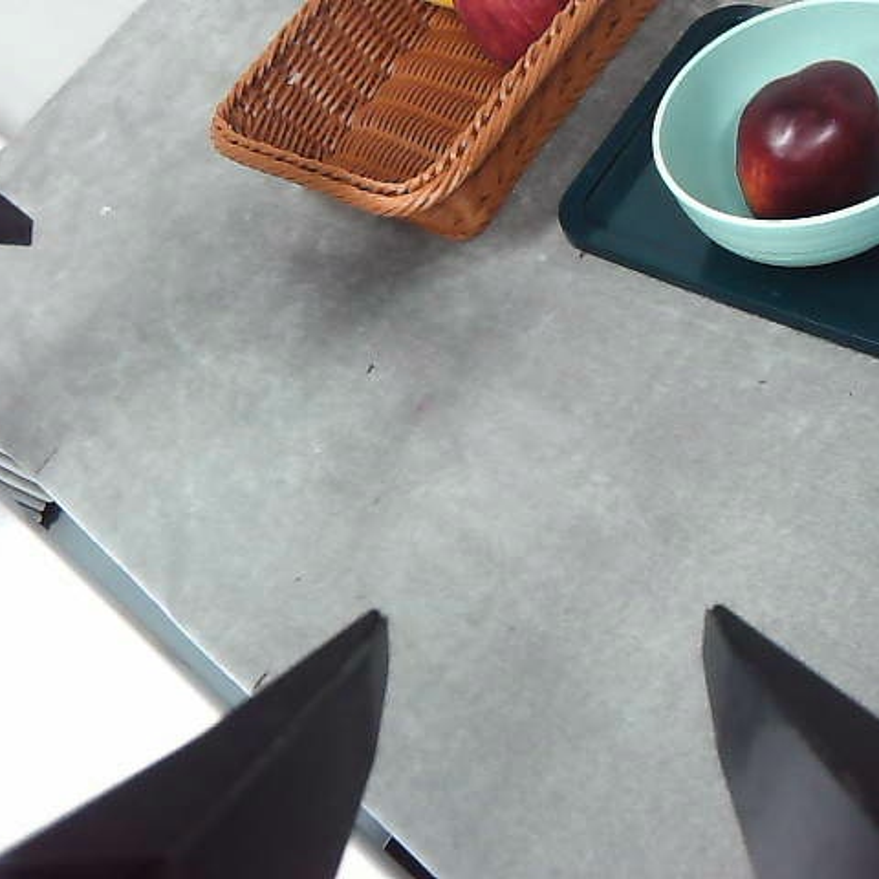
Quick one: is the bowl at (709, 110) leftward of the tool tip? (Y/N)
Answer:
N.
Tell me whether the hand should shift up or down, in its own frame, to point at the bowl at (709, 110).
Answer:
Up.
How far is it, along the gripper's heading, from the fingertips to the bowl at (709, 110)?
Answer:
11.3in.
